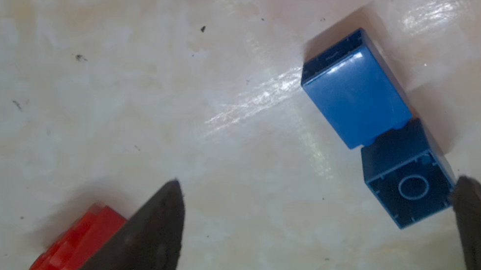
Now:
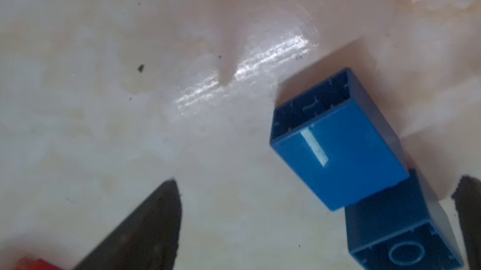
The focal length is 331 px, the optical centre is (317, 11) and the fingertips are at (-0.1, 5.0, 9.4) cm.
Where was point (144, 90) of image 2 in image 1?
[204, 47]
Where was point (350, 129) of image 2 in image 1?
[365, 75]
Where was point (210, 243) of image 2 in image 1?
[246, 194]
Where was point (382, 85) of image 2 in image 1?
[389, 43]
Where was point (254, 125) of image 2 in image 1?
[288, 76]
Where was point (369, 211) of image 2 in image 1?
[382, 151]
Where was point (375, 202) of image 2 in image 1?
[387, 139]
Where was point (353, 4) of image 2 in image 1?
out of view
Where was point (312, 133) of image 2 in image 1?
[334, 77]
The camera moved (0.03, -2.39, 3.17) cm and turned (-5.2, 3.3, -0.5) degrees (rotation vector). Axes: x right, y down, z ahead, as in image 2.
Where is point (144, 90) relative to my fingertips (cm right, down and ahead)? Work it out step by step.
In image 1: (204, 47)
Lens distortion: small
Corrected for the turn = (204, 47) rotated by (5.2, -3.3, 0.5) degrees = (183, 16)
Disparity in y = 16 - 90 = -74 px
Pixels from centre = 16 - 11 = 5 px
Depth = (focal length × move down - pixels from centre × move ahead) / disparity = (331 × (-2.39) - 5 × 3.17) / (-74) = (-791.09 - 15.85) / (-74) = -806.94 / (-74) = 10.9 cm
Right of the camera = (x - centre x) × depth / focal length = (144 - 317) × 10.9 / 331 = -5.7 cm
Down from the camera = (y - centre y) × depth / focal length = (90 - 11) × 10.9 / 331 = 2.6 cm
From the fingertips = (right, down, depth) - fingertips = (-5.7, 2.6, 10.9) - (-0.1, 5.0, 9.4) = (-5.6, -2.4, 1.5) cm
Between the fingers? no
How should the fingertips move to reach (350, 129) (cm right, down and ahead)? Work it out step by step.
In image 1: (365, 75)
Lens distortion: small
Corrected for the turn = (365, 75) rotated by (5.2, -3.3, 0.5) degrees = (345, 44)
Disparity in y = 44 - 129 = -85 px
Pixels from centre = 44 - 11 = 33 px
Depth = (focal length × move down - pixels from centre × move ahead) / disparity = (331 × (-2.39) - 33 × 3.17) / (-85) = (-791.09 - 104.61) / (-85) = -895.7 / (-85) = 10.5 cm
Right of the camera ≈ 1.0 cm
Down from the camera ≈ 3.5 cm
From the fingertips = (right, down, depth) - fingertips = (1.0, 3.5, 10.5) - (-0.1, 5.0, 9.4) = (1.1, -1.5, 1.1) cm
Between the fingers? no
